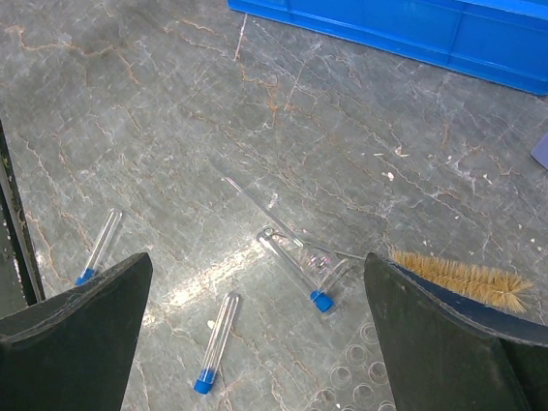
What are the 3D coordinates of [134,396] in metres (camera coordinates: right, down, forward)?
(-0.123, 0.168, 0.323)

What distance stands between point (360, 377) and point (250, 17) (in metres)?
0.381

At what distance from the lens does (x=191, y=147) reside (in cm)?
39.0

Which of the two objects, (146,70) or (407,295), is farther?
(146,70)

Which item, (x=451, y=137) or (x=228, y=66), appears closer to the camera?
(x=451, y=137)

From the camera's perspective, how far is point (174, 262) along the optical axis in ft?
1.162

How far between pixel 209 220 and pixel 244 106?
4.90 inches

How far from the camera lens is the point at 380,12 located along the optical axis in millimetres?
331

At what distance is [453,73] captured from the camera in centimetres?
35.1

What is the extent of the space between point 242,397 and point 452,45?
34.2 cm

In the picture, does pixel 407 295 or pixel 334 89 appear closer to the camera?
pixel 407 295

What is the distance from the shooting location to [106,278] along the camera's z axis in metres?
0.113

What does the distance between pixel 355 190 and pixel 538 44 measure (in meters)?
0.170

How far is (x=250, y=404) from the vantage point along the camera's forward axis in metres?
0.301

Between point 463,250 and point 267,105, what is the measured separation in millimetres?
223

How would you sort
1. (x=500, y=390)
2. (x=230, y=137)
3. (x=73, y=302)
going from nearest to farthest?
(x=500, y=390)
(x=73, y=302)
(x=230, y=137)

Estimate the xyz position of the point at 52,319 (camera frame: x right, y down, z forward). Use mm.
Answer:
(-50, 26, 83)

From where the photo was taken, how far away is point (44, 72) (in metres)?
0.478

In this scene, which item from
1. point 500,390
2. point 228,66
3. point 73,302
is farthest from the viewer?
point 228,66

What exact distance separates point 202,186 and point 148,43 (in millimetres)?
208

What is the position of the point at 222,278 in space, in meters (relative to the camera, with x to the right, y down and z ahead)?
(-0.047, 0.065, 0.339)

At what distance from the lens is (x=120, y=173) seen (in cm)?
40.0

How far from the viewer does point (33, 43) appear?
1.641 ft
